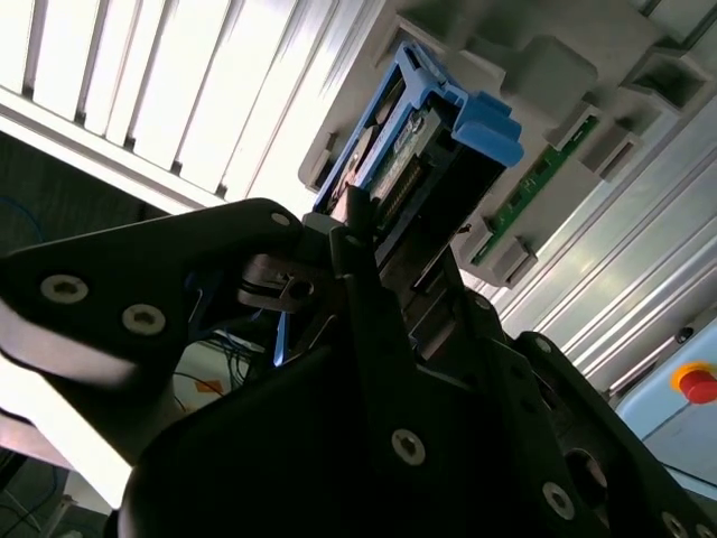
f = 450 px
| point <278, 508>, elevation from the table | 310 millimeters |
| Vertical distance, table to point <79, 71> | 0 millimeters |
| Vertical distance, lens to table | 343 millimeters |
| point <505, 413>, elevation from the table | 285 millimeters |
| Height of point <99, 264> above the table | 280 millimeters |
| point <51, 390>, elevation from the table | 299 millimeters |
